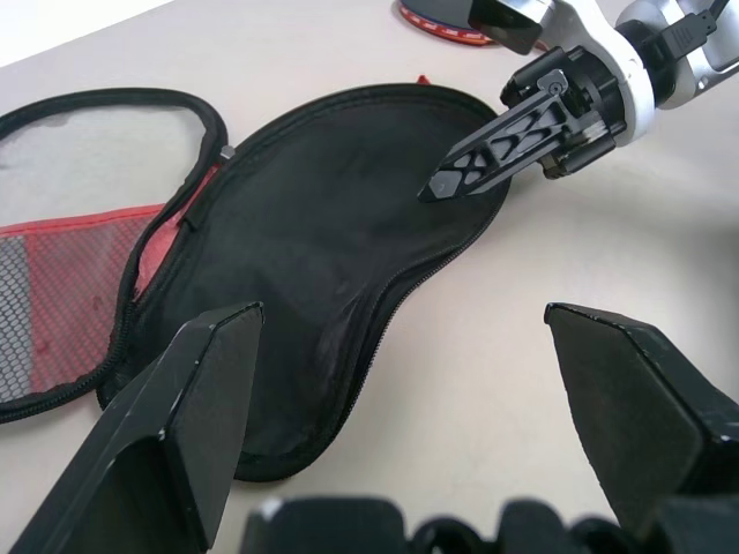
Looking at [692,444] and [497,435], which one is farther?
[497,435]

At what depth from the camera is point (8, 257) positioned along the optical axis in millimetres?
251

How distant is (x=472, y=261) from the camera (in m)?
0.270

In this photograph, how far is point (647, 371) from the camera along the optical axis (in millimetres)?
70

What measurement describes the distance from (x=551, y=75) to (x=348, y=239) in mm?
137

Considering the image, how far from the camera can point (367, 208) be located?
286 millimetres

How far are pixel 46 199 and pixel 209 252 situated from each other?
12.3 cm

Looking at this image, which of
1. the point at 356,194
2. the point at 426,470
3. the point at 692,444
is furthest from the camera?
the point at 356,194

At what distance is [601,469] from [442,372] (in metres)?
0.145

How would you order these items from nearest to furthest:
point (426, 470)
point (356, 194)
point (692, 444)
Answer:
point (692, 444), point (426, 470), point (356, 194)

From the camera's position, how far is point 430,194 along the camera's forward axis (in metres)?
0.262

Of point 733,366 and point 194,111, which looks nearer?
point 733,366

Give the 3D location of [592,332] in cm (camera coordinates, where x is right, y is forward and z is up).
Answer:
(4.3, 8.7, -1.0)

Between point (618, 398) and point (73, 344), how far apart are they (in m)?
0.238

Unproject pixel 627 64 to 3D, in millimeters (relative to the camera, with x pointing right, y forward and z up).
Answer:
(120, 208, 100)

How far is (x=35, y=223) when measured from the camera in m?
0.270

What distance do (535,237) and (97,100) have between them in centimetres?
34.6

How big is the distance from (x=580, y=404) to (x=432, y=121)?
276mm

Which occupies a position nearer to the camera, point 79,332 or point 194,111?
point 79,332

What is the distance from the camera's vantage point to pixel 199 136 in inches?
13.15

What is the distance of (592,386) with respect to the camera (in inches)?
3.36

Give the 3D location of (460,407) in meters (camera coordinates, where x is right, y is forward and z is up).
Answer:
(0.043, 0.215, -0.061)

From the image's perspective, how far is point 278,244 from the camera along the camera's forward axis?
26.7 centimetres
